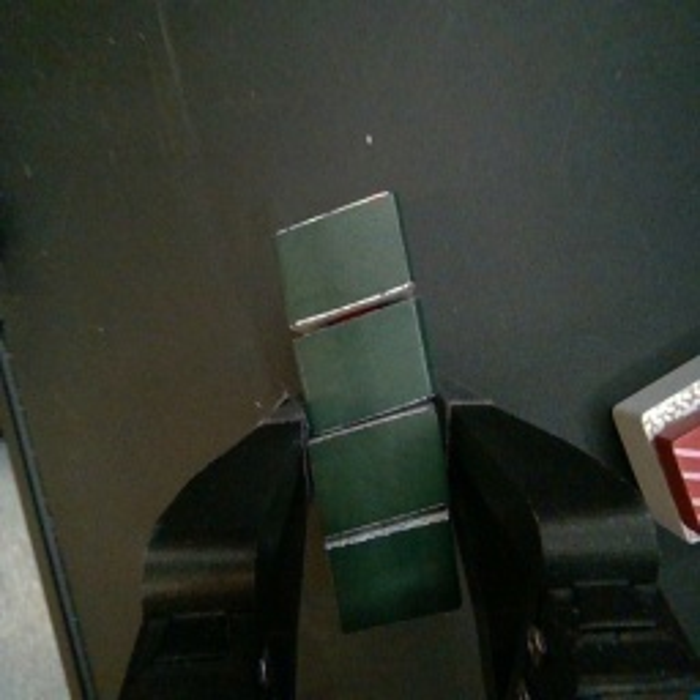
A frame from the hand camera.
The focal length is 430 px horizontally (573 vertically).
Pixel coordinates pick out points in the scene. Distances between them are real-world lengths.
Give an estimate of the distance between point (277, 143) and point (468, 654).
approximately 6.5 inches
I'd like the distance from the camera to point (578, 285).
approximately 6.1 inches
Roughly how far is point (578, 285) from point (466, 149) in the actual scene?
approximately 2.2 inches
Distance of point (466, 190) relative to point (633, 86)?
approximately 2.6 inches
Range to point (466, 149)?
approximately 6.3 inches
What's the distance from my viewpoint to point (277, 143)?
approximately 6.6 inches
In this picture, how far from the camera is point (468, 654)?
approximately 6.3 inches
